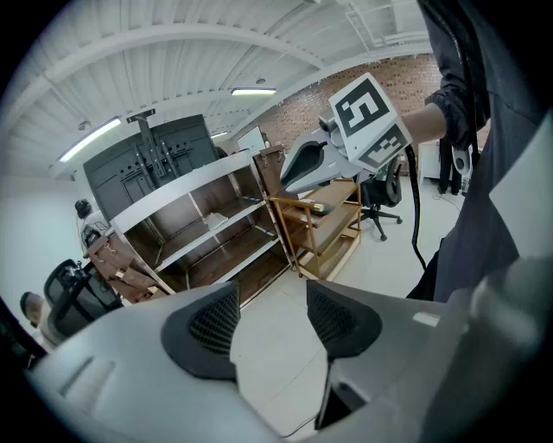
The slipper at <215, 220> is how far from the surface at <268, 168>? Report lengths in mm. 450mm
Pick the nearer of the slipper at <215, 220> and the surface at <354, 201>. The slipper at <215, 220>
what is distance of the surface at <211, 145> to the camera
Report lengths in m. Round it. 1.13m
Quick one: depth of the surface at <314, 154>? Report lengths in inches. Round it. 8in
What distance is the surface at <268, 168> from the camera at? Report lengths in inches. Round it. 30in
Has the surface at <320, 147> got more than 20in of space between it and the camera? No
